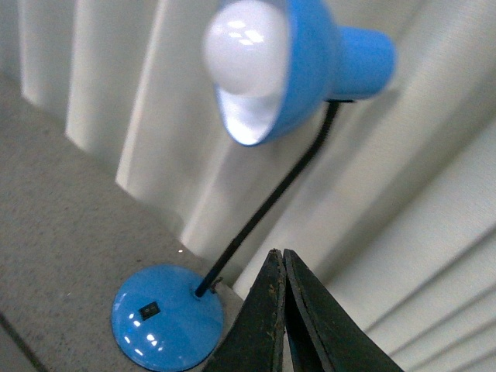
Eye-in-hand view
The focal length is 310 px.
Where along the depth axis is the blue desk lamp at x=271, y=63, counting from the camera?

roughly 177 mm

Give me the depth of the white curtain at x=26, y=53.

roughly 551 mm

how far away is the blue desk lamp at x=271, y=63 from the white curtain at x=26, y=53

roughly 584 mm

